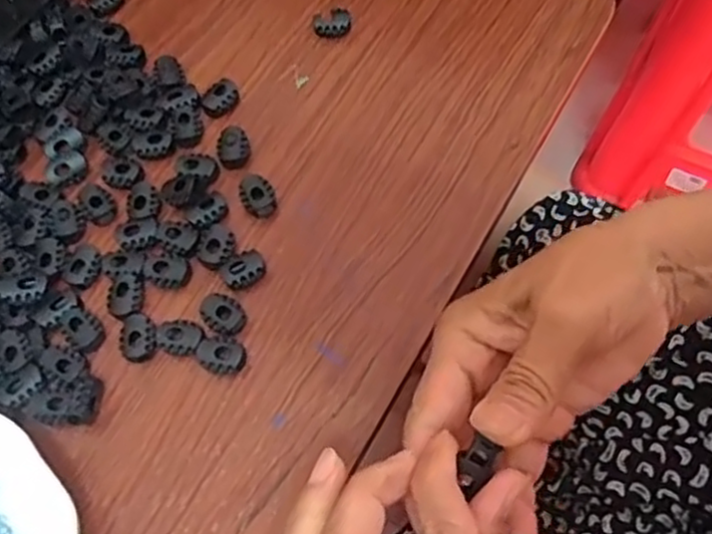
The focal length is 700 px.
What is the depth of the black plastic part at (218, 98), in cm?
40.0
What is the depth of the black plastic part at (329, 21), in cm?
41.7
